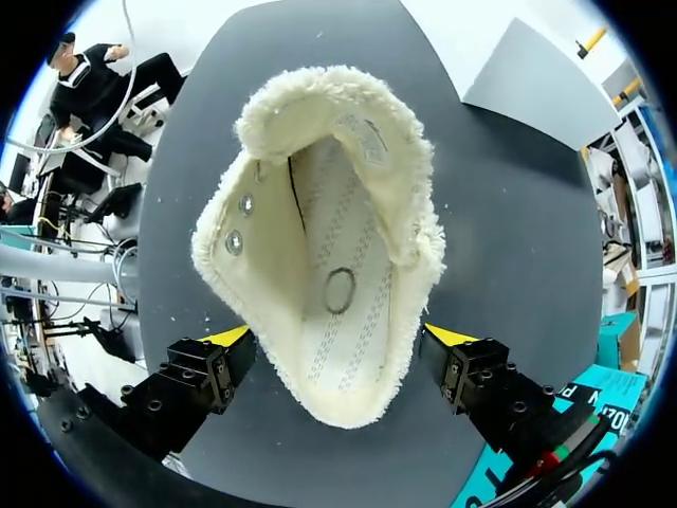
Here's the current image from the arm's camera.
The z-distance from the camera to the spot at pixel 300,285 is 15.3 centimetres.
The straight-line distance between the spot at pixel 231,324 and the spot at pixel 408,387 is 15.9 centimetres.
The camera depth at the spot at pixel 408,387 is 15.7 centimetres.
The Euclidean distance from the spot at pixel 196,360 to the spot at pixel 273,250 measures 7.1 centimetres.
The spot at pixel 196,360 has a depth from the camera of 6.3 centimetres.
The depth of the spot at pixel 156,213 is 17.6 centimetres.
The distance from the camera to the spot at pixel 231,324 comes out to 16.4 centimetres.
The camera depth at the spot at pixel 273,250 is 11.8 centimetres.
